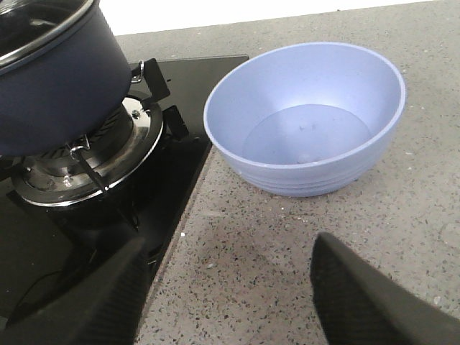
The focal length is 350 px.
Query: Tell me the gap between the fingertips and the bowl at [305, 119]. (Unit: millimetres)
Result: about 235 mm
